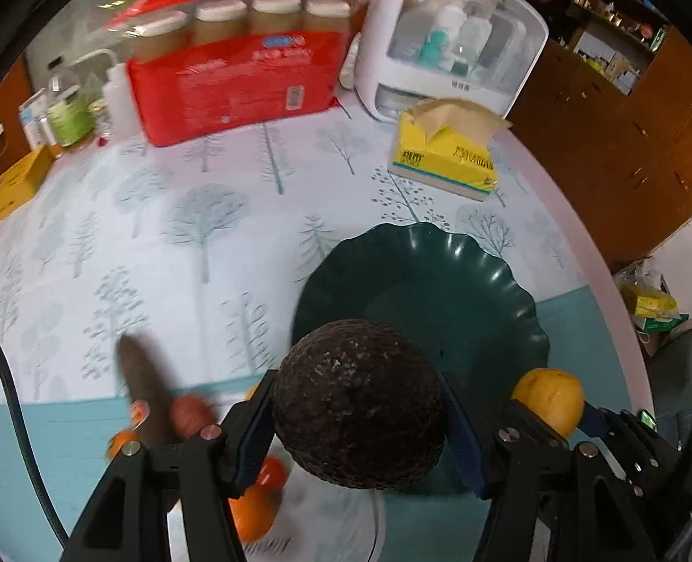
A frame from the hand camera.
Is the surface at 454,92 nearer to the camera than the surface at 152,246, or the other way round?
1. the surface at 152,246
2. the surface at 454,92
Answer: 1. the surface at 152,246
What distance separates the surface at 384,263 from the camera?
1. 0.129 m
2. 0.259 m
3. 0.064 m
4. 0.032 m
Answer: 2. 0.259 m
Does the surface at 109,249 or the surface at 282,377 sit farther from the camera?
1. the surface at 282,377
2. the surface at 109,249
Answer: 2. the surface at 109,249
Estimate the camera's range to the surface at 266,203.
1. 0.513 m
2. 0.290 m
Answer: 2. 0.290 m
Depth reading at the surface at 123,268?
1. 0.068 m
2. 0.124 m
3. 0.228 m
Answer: 3. 0.228 m
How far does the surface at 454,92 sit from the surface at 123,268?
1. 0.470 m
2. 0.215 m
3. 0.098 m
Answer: 1. 0.470 m
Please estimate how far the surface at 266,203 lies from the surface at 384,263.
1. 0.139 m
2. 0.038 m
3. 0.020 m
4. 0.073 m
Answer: 1. 0.139 m
